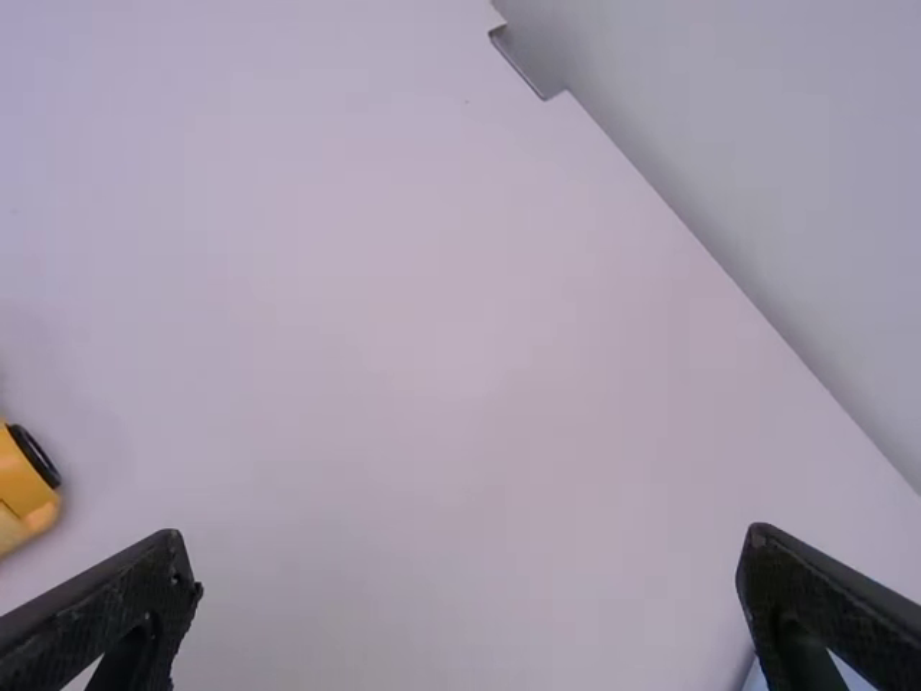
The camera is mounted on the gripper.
The gripper needs to line up with the yellow vehicle @ (22, 491); what side-to-side move does that take?
A. left by 14 cm B. right by 14 cm
A. left by 14 cm
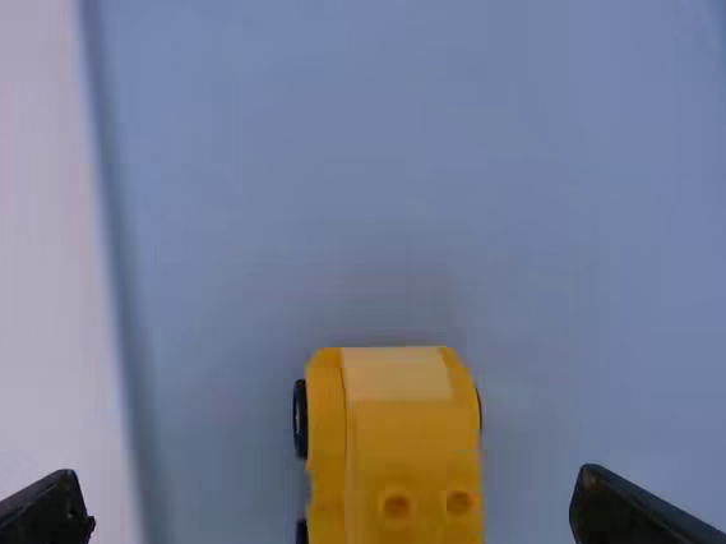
The gripper needs to line up with the yellow car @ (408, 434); what side-to-side move does that take?
A. right by 2 cm B. left by 2 cm
A. right by 2 cm
